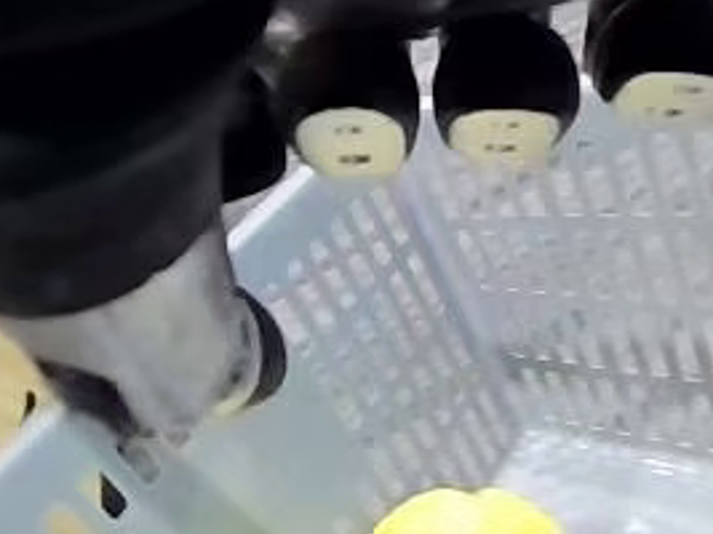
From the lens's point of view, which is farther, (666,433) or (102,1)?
(666,433)

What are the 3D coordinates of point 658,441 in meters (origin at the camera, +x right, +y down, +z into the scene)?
(0.128, 0.073, 0.354)

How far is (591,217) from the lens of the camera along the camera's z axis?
301 millimetres

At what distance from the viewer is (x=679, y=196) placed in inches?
10.80

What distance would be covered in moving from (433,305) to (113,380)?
26.9cm

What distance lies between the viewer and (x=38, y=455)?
238 mm

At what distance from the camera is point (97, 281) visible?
7.6 centimetres

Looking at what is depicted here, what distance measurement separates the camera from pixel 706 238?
0.280 m

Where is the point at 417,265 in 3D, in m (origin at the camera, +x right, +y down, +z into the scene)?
(0.026, -0.001, 0.347)

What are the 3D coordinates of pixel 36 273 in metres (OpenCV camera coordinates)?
(-0.029, 0.000, 0.073)

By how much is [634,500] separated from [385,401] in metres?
0.111

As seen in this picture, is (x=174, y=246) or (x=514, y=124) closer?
(x=174, y=246)

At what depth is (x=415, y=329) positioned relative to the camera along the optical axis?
13.68 inches

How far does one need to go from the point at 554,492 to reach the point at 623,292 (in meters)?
0.103

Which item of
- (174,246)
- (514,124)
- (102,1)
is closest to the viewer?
(102,1)

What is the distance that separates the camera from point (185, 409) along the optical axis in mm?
103

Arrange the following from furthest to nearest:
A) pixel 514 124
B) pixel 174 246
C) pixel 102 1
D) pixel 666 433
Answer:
pixel 666 433 → pixel 514 124 → pixel 174 246 → pixel 102 1

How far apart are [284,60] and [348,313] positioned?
21.5 cm

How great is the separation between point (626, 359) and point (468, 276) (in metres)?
0.072

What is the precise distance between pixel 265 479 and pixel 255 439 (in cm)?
1.6

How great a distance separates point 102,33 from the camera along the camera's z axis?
0.183 feet

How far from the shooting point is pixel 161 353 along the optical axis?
92 mm
